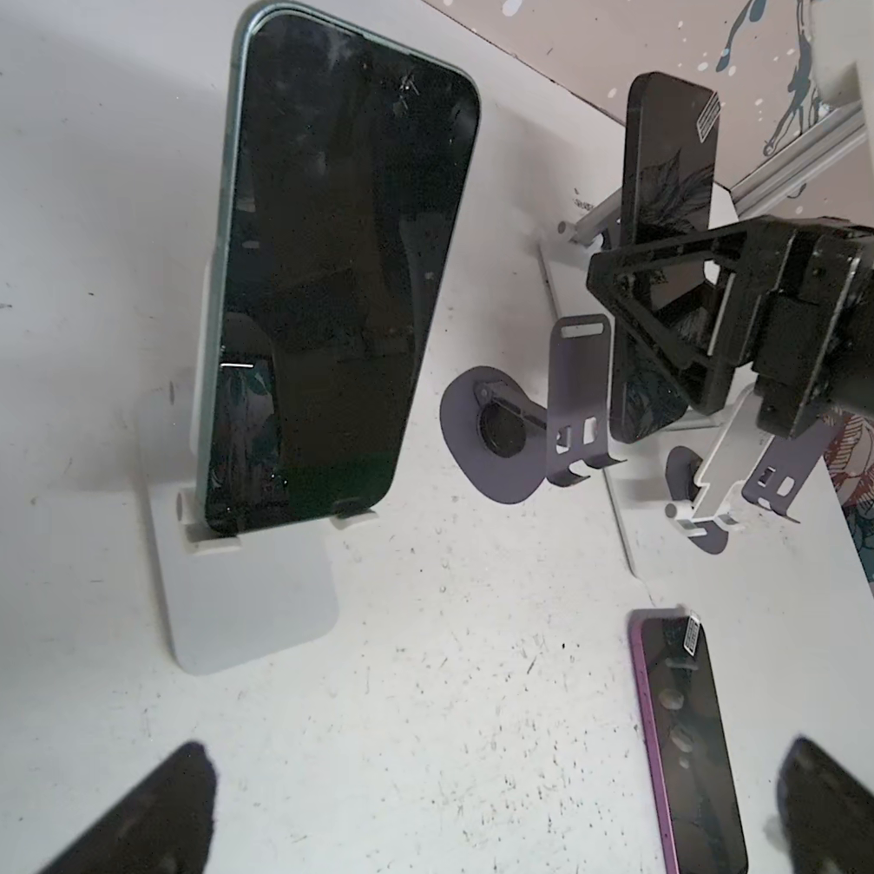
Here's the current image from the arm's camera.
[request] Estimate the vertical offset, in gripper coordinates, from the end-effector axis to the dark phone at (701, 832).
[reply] 0.270 meters down
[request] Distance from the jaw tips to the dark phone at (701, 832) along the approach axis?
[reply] about 0.150 meters
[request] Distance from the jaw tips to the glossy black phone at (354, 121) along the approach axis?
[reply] about 0.112 meters
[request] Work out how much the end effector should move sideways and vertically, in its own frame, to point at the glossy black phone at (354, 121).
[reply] 0.035 meters left, 0.087 meters up
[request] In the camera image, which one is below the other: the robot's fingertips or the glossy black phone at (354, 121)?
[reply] the robot's fingertips
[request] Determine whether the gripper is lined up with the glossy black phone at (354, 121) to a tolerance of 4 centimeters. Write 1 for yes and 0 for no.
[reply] 0
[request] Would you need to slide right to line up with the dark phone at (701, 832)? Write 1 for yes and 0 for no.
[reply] 1
